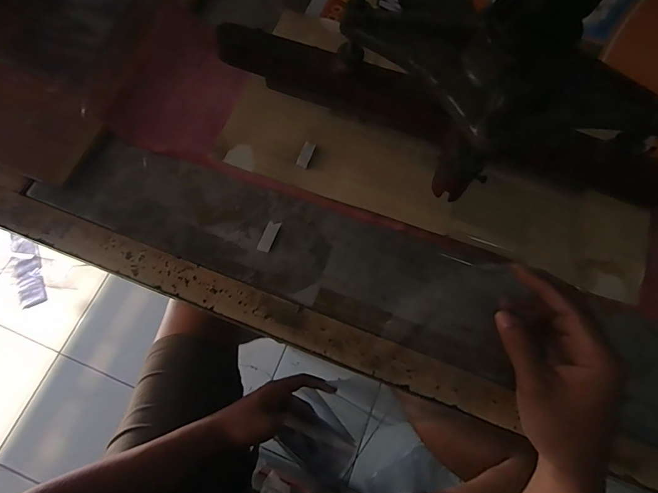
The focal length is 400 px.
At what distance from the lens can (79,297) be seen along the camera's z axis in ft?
4.11

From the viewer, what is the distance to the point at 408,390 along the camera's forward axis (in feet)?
1.20

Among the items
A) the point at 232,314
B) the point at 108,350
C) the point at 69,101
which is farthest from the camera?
the point at 108,350

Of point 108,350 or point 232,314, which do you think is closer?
point 232,314

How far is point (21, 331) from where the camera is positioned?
1.23 m

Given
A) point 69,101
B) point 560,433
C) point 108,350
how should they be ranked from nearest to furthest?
point 560,433, point 69,101, point 108,350

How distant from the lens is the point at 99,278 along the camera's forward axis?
127.7 cm

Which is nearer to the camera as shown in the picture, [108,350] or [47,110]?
[47,110]

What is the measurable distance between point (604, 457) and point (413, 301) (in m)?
0.18

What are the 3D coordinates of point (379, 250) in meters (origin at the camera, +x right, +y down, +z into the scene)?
(0.050, 0.004, 0.401)

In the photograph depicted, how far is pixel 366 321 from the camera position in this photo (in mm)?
378

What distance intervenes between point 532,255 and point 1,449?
1.42 meters

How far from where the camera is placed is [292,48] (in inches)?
15.92

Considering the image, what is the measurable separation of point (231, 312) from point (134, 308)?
1.02 meters

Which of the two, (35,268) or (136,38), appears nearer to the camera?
(136,38)

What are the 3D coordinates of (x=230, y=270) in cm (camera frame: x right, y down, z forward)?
(-9.4, 2.3, 38.2)

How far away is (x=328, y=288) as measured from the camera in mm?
389

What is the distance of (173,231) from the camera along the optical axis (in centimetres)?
39.4

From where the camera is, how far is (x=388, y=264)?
0.40 metres

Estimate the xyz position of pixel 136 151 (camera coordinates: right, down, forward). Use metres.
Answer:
(-0.203, -0.100, 0.415)

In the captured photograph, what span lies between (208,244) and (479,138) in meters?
0.26

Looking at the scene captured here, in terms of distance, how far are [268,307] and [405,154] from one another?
218mm

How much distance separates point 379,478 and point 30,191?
109.9 cm
